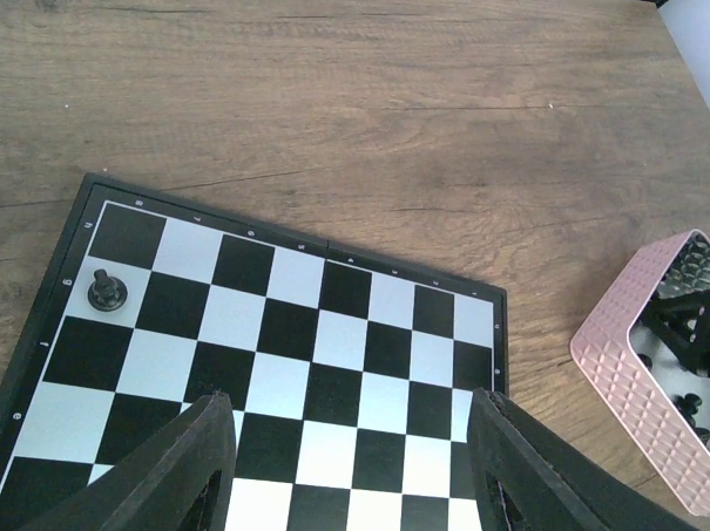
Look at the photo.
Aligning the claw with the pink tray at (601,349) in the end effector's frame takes 7 inches right and 5 inches down.
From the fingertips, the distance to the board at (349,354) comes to 7 inches.
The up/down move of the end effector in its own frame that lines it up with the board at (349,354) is 4 inches down.
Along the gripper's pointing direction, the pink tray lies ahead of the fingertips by 8 inches.
